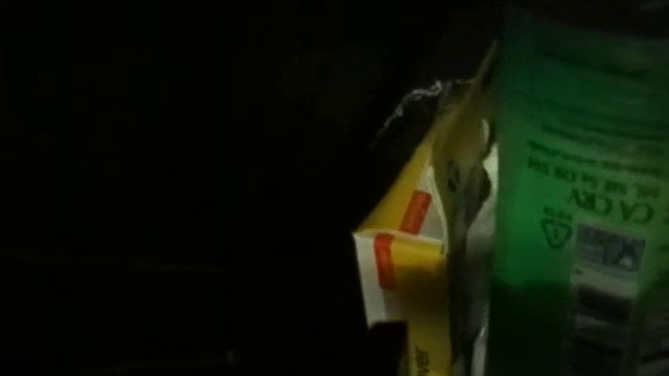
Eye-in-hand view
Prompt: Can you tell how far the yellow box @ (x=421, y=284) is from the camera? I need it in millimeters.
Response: 204 mm

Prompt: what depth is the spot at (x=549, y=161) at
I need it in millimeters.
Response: 170 mm

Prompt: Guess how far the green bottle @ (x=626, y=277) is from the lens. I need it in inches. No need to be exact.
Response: 7 in

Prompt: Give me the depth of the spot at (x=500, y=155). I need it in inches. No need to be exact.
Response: 7 in

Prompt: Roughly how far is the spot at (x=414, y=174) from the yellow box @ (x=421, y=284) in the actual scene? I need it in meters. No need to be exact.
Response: 0.03 m

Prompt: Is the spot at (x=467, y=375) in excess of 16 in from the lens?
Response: No

